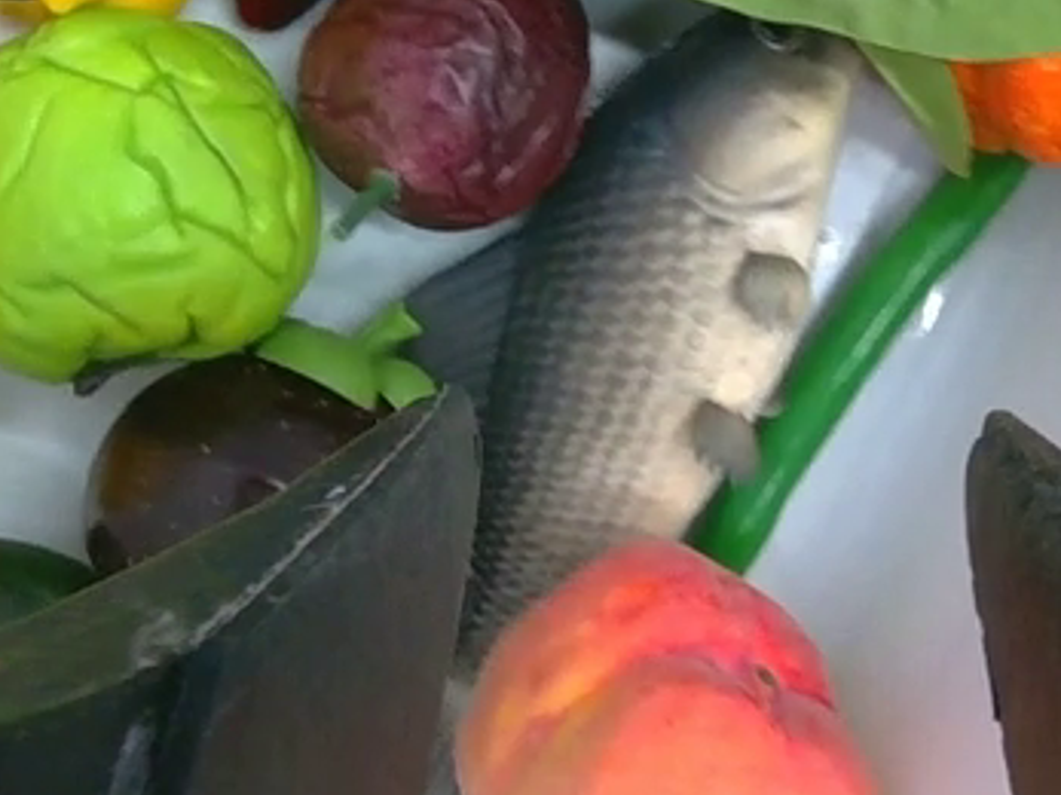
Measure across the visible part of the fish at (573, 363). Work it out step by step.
Real span ~ 7.2 cm
Edge pixels: (459, 263), (716, 488)
Apparent span = sqrt((716 - 459)**2 + (488 - 263)**2) = 342 px
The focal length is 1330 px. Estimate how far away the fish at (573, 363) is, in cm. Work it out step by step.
Depth = focal length * real span / apparent span = 1330 * 7.2 / 342 = 28.0 cm
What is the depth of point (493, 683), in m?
0.24
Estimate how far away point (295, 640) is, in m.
0.09
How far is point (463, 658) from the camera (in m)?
0.27
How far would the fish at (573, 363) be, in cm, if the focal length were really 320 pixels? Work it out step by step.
Depth = focal length * real span / apparent span = 320 * 7.2 / 342 = 6.7 cm
